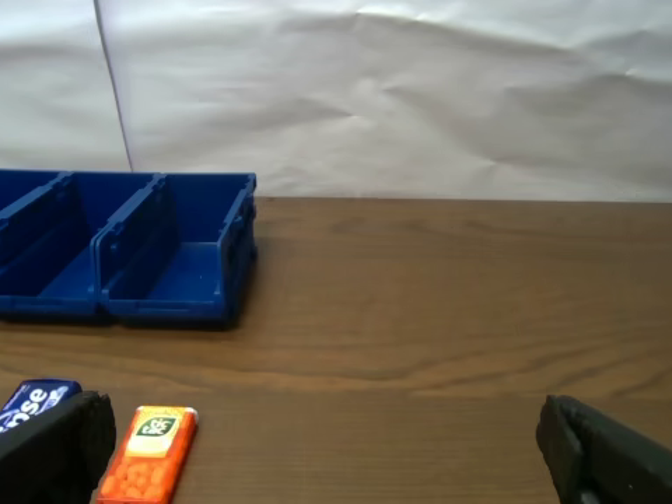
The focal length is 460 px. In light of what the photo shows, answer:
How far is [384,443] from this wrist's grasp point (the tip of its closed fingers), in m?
0.211

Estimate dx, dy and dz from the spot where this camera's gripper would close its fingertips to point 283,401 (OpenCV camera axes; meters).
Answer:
(-0.036, 0.072, 0.217)

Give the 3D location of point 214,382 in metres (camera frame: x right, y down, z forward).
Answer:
(-0.088, 0.095, 0.329)

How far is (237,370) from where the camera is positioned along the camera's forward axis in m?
0.341

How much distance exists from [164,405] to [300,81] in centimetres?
38.9

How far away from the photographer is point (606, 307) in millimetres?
419

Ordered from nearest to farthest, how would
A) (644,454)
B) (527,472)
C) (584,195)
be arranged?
(644,454), (527,472), (584,195)

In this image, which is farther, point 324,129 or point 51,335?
point 324,129

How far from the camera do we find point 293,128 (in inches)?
22.34

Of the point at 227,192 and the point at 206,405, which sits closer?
the point at 206,405

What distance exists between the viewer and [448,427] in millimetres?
299

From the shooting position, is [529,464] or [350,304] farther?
[350,304]

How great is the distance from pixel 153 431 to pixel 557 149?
55.6 centimetres

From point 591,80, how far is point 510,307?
0.317m

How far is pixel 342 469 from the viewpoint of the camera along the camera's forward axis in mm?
271

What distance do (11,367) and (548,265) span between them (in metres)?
0.493

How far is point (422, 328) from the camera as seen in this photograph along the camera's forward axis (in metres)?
0.388

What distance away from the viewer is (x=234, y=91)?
0.545m

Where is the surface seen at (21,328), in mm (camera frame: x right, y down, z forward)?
(-263, 64, 378)

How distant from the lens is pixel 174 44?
520 millimetres

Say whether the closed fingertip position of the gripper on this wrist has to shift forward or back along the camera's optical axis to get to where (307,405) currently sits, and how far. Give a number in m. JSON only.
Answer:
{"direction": "forward", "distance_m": 0.213}

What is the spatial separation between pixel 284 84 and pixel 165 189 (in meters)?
0.193

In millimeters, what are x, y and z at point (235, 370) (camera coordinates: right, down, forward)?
(-75, 88, 341)

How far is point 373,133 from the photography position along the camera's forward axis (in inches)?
22.53

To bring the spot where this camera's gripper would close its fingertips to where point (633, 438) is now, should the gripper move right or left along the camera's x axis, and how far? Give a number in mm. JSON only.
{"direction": "right", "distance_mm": 49}

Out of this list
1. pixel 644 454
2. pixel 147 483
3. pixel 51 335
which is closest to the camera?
pixel 644 454

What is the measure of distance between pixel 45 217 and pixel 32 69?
234mm
